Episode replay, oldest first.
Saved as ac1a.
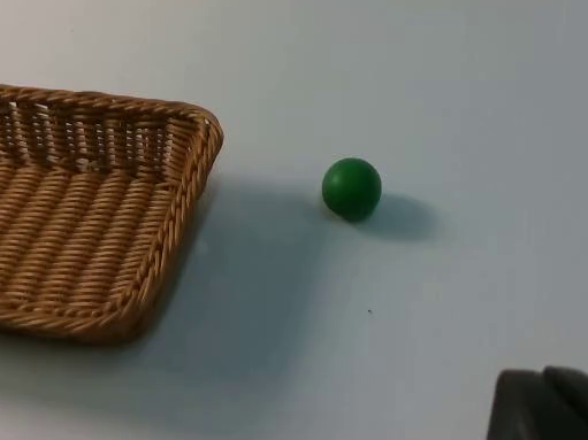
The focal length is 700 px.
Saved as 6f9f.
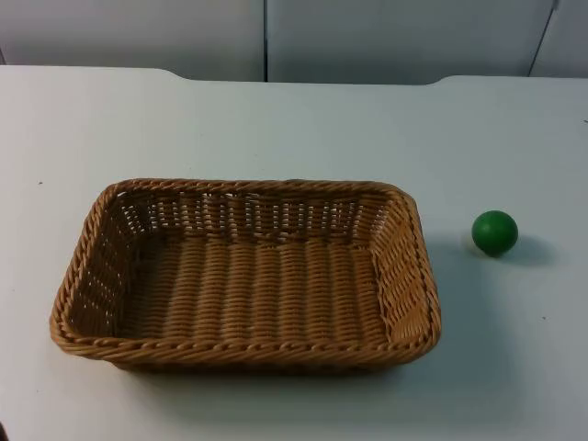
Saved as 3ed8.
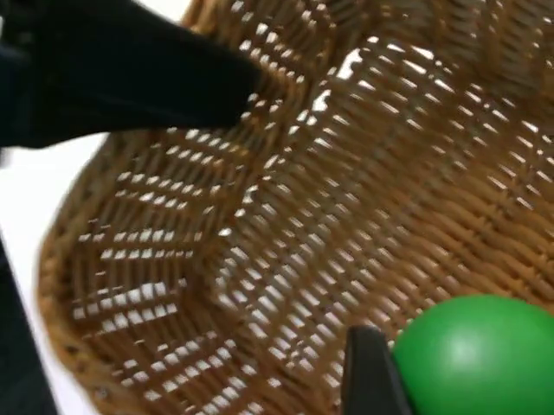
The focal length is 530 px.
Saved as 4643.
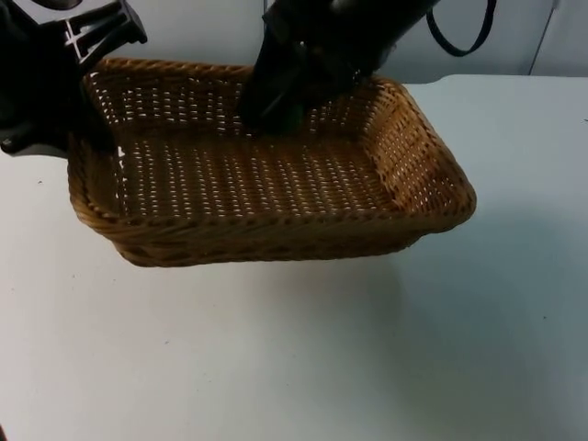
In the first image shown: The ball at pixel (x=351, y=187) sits 0.50 metres from the camera.
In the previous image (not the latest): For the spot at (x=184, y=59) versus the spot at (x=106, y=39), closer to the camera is the spot at (x=106, y=39).
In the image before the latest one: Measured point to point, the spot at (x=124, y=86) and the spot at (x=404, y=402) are 0.11 metres apart.
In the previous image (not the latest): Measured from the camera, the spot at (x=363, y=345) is 0.11 metres away.
